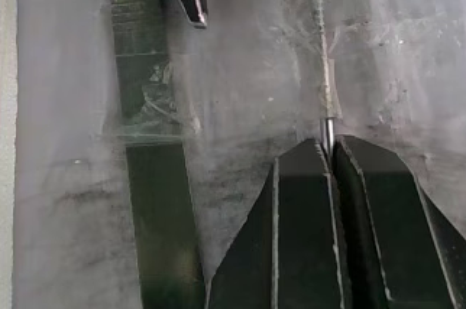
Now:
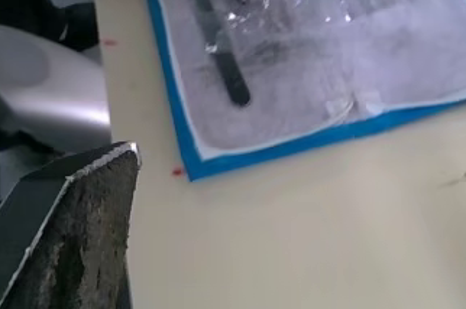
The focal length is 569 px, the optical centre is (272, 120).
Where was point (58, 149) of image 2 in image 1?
out of view
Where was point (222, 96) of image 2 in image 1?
out of view
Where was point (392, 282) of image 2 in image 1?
out of view
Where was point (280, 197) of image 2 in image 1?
out of view
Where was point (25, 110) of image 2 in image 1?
out of view
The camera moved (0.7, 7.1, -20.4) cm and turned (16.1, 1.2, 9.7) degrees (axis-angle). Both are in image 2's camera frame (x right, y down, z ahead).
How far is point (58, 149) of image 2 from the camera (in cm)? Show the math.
Same point in image 1: out of view, so can't triangulate
Depth by eye ≈ 52.3 cm
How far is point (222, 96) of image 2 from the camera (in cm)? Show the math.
Same point in image 1: out of view, so can't triangulate
Depth by eye ≈ 28.2 cm
